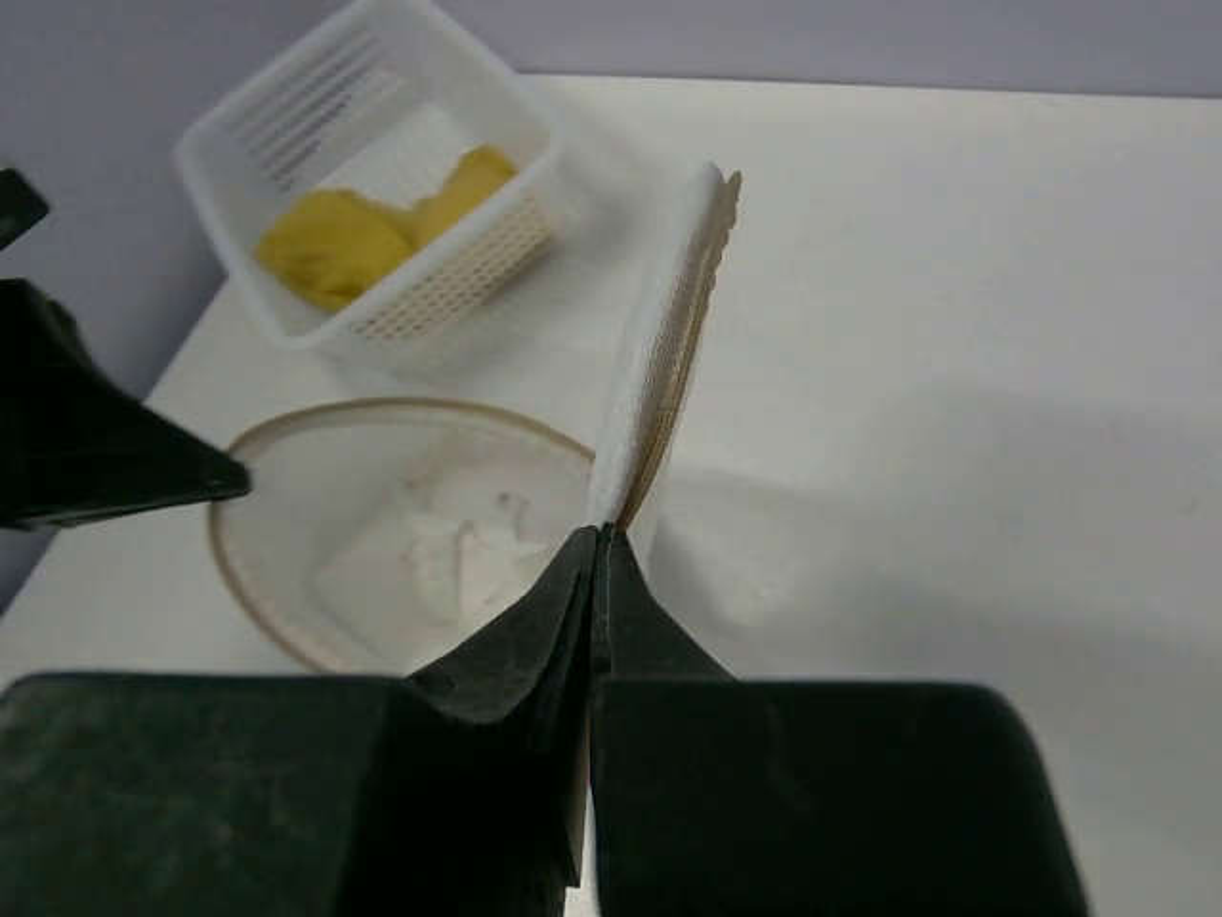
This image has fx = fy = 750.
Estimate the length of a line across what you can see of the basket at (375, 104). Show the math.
Actual size ≈ 26.2 cm
Edges: (243, 291), (510, 69)
Apparent size = √((510 − 243)² + (291 − 69)²) = 347 px
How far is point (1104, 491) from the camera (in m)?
0.41
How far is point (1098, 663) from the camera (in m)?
0.38
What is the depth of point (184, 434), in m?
0.33
